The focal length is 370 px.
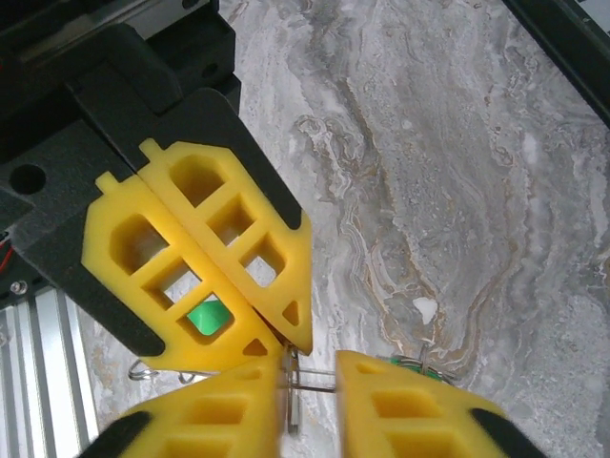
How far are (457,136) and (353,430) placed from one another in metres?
0.347

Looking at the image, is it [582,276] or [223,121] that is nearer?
[223,121]

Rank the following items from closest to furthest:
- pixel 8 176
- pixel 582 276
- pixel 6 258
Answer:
pixel 8 176 → pixel 582 276 → pixel 6 258

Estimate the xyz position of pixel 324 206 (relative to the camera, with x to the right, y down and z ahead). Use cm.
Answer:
(1.7, -2.1, 35.1)

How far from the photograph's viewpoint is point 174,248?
8.2 cm

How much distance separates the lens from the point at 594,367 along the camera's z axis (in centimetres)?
27.4

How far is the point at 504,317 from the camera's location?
0.966ft

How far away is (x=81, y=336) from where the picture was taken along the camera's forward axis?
0.342 meters

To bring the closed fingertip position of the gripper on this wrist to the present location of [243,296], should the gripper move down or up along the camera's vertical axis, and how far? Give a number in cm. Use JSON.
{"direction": "up", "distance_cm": 2.0}

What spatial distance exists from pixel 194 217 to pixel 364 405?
5.2cm

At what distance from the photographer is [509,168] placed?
33.7 cm

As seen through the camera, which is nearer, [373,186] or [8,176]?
[8,176]

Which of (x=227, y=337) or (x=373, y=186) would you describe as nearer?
(x=227, y=337)

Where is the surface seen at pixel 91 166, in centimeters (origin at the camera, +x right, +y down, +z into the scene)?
(-4.4, -1.3, 7.6)

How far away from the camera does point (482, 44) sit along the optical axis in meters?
0.388

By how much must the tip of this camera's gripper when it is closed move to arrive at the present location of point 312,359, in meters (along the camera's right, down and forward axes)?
(0.004, 0.071, 0.212)

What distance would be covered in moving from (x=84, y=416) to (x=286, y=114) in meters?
0.337

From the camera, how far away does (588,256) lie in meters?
0.301

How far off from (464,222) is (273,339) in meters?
0.279

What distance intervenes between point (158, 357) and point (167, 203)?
0.034 metres

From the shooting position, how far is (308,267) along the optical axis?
0.096 meters

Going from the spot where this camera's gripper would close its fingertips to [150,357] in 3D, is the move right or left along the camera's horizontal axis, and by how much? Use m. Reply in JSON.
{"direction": "left", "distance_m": 0.035}

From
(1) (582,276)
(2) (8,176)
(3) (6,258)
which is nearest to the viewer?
(2) (8,176)

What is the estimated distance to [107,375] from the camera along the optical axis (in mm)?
325

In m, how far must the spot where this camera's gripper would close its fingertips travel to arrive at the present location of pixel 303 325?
0.011

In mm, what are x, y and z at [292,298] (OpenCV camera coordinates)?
(-4, 17, 94)
